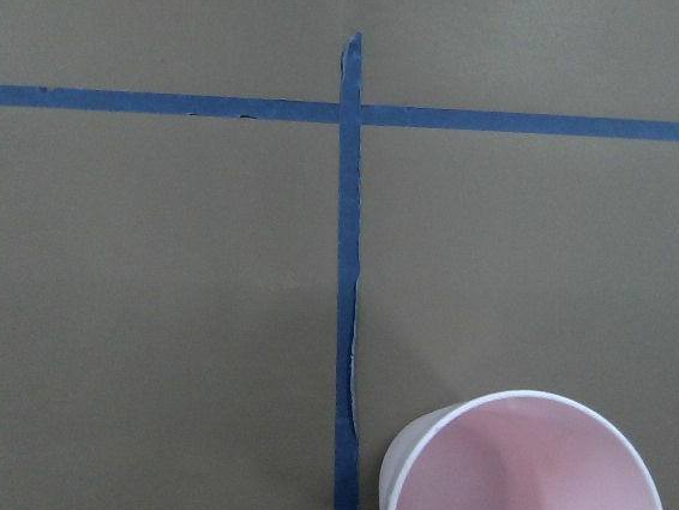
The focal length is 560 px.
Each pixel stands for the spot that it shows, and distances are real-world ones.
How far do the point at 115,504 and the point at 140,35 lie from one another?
20.1 centimetres

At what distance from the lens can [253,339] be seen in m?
0.23

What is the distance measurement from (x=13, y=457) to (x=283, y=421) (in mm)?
104

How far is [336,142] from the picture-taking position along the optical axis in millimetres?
253

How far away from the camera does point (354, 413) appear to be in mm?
227

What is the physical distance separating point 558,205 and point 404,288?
0.08m

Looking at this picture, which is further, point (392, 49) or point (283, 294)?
point (392, 49)

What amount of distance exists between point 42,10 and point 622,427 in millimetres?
316

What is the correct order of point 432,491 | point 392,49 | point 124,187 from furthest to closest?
point 392,49, point 124,187, point 432,491

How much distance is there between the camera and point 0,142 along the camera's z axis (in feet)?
0.80

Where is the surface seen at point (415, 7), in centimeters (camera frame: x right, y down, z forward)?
(3.7, -11.9, 27.2)

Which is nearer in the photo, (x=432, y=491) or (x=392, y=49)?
(x=432, y=491)

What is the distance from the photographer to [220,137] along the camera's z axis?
0.25m

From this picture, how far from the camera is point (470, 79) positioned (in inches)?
10.44

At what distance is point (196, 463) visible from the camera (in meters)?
0.22

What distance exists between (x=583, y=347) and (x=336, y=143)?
14.2 centimetres

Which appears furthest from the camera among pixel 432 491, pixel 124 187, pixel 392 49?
pixel 392 49

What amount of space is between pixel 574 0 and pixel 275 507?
27.5 cm

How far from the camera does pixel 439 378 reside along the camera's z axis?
9.19 inches

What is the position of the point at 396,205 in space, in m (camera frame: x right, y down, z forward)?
(0.025, -0.022, 0.249)

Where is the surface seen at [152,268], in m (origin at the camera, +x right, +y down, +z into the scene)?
(-0.078, 0.006, 0.236)

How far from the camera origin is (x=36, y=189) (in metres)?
0.24

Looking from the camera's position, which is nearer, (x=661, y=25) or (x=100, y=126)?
(x=100, y=126)
